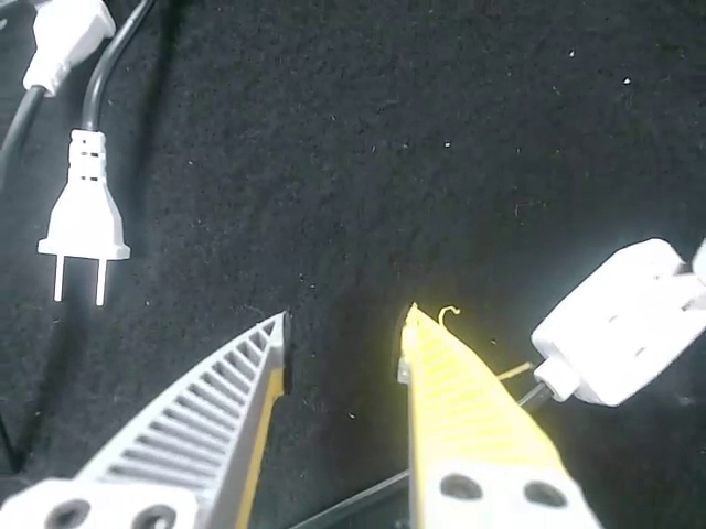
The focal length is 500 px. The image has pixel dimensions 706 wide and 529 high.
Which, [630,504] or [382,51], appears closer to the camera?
[630,504]

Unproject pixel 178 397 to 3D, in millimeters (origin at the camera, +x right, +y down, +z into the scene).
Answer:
(-31, 27, 95)

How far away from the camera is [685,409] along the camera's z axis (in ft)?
0.525

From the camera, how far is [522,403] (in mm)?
158

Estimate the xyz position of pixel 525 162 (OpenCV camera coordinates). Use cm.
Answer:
(6.5, -3.3, 17.7)

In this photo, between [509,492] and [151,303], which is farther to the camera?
[151,303]

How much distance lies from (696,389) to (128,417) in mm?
179

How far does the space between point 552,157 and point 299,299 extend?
0.336 feet

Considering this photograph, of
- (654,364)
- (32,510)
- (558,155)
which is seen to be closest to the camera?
(32,510)

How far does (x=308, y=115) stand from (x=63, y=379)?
116 millimetres

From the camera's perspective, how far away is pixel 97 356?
0.506 ft

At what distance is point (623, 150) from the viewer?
18.1cm

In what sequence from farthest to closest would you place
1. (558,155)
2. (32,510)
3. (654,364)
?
(558,155), (654,364), (32,510)

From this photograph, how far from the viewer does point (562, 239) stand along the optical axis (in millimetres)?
172

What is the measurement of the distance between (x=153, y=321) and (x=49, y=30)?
102mm

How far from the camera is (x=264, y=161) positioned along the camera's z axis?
17.2 cm

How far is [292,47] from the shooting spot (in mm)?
183

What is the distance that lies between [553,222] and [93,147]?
5.88 inches

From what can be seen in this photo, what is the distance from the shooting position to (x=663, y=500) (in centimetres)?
15.3

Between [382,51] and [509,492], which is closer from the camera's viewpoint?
[509,492]

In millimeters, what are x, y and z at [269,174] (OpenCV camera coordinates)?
(-24, -28, 171)

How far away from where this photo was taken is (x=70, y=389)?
15.2 cm

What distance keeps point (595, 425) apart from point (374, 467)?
71mm
